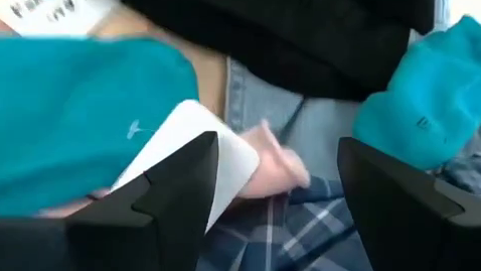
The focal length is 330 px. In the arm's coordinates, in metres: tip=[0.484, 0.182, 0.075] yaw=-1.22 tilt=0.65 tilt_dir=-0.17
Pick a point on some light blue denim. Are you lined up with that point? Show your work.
Light blue denim: at (311, 121)
Spot straight below the gripper: (212, 161)
Gap right in the picture ≈ 0.055 m
Gap up in the picture ≈ 0.023 m
Picture right, in the arm's axes = (cos(yaw), sin(yaw)) = (cos(-1.22), sin(-1.22)) = (0.344, -0.939)
Picture up, in the arm's axes = (-sin(yaw), cos(yaw)) = (0.939, 0.344)
Move = gap right × picture right + gap up × picture up = 0.055 × (0.344, -0.939) + 0.023 × (0.939, 0.344) = (0.041, -0.044) m
Target = tip + move = (0.484, 0.182) + (0.041, -0.044) = (0.525, 0.138) m
Length of the move = √(0.041² + (-0.044)²) = 0.060 m
Lined up (within 0.02 m)? 0.060 ≥ 0.02, so no
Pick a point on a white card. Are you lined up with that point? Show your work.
White card: at (53, 5)
Spot straight below the gripper: (212, 161)
Gap right in the picture ≈ -0.085 m
Gap up in the picture ≈ 0.074 m
Picture right, in the arm's axes = (cos(yaw), sin(yaw)) = (cos(-1.22), sin(-1.22)) = (0.344, -0.939)
Picture up, in the arm's axes = (-sin(yaw), cos(yaw)) = (0.939, 0.344)
Move = gap right × picture right + gap up × picture up = -0.085 × (0.344, -0.939) + 0.074 × (0.939, 0.344) = (0.040, 0.105) m
Target = tip + move = (0.484, 0.182) + (0.040, 0.105) = (0.524, 0.287) m
Length of the move = √(0.040² + 0.105²) = 0.112 m
Lined up (within 0.02 m)? 0.112 ≥ 0.02, so no
